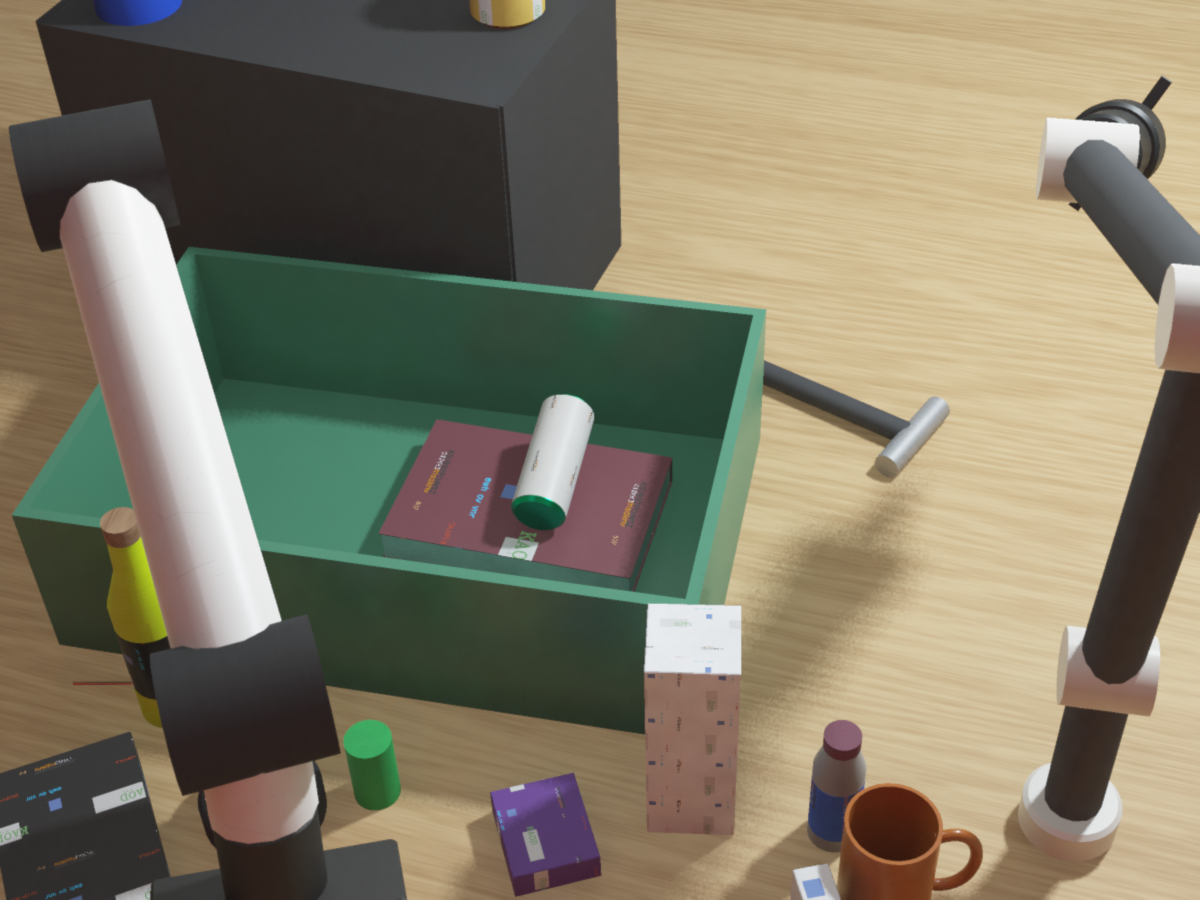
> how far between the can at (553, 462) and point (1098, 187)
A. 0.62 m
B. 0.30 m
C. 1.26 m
A. 0.62 m
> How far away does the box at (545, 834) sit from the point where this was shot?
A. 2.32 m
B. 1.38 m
B. 1.38 m
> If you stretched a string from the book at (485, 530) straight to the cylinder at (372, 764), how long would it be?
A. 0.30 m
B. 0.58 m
A. 0.30 m
